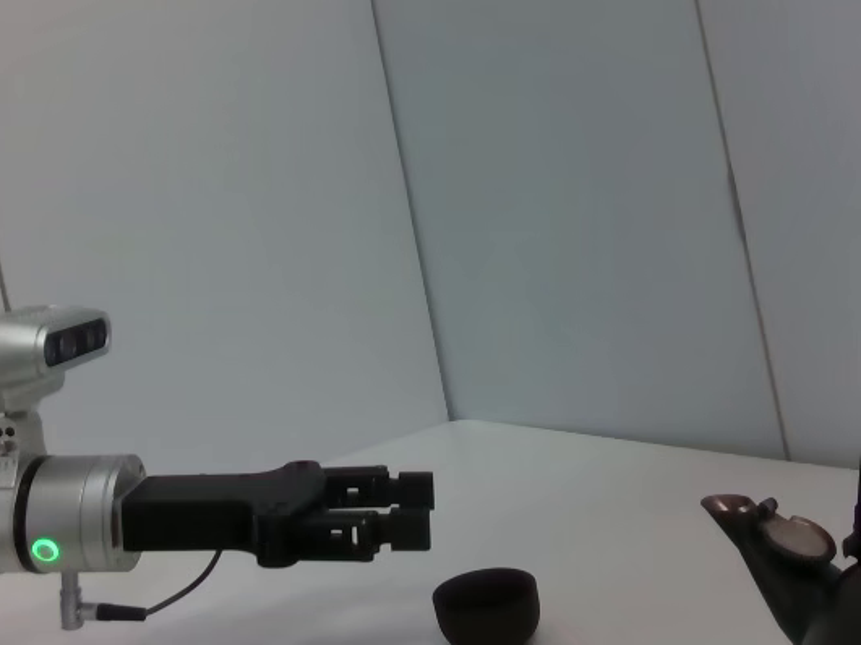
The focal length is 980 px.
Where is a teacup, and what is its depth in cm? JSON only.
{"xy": [487, 605], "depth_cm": 47.9}
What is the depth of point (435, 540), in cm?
65.0
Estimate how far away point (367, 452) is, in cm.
93.4
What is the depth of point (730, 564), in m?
0.525
